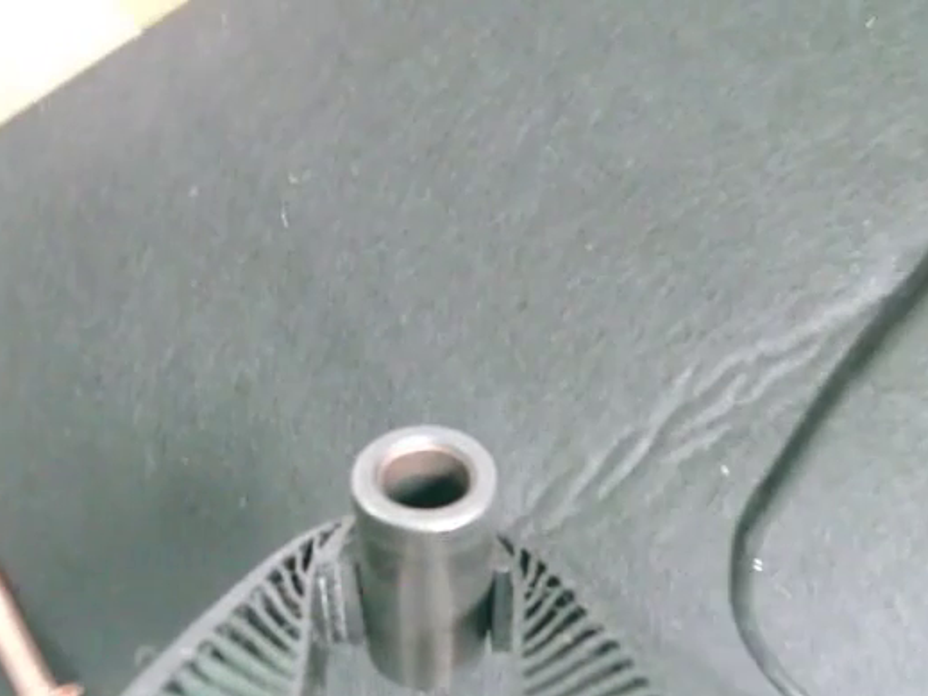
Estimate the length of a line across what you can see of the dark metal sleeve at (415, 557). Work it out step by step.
Actual span ≈ 1.8 cm
Edges: (358, 557), (492, 557)
Span in the image = 492 - 358 = 134 px
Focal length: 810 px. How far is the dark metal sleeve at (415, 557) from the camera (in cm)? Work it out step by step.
Distance = focal length × actual span / span in the image = 810 × 1.8 / 134 = 10.9 cm
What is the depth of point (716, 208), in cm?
21.7
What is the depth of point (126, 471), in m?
0.238
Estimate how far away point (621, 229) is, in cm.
22.1
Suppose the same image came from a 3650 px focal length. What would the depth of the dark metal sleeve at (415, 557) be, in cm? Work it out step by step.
Distance = focal length × actual span / span in the image = 3650 × 1.8 / 134 = 49.0 cm
